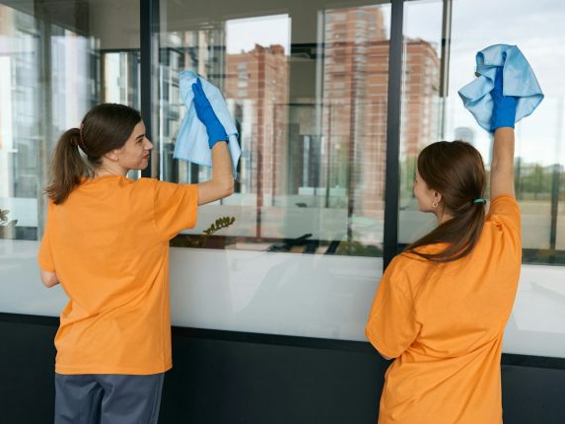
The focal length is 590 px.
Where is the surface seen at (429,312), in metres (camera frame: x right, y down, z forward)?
(0.31, 0.21, 1.22)

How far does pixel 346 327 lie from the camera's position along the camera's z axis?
190cm

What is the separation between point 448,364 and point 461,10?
4.41 meters

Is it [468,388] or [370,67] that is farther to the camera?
[370,67]

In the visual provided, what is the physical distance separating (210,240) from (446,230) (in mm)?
1150

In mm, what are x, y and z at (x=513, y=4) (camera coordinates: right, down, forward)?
(1941, -1744, 4983)

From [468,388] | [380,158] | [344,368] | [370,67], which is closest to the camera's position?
[468,388]

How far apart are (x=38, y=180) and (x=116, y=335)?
60.0 inches

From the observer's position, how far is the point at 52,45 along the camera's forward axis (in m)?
4.56

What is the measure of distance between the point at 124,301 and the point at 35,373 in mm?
865

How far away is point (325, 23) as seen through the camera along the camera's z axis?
6.09 m

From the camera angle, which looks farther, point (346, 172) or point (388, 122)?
point (346, 172)

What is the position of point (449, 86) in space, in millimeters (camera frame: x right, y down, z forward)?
(1474, -1110, 5236)

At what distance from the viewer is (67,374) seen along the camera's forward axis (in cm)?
160

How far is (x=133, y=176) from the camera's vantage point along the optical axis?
2.27 m

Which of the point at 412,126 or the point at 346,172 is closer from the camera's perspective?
the point at 412,126

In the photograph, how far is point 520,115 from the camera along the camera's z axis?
1.43 meters

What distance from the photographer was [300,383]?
191 centimetres

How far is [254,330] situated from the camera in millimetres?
1989

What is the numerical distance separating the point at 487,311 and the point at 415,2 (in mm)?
4398

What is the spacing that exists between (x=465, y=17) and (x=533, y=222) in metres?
1.81

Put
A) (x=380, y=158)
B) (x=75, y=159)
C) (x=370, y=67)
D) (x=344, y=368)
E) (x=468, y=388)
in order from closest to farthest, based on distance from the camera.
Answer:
(x=468, y=388) → (x=75, y=159) → (x=344, y=368) → (x=380, y=158) → (x=370, y=67)

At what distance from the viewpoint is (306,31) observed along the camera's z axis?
6189 mm
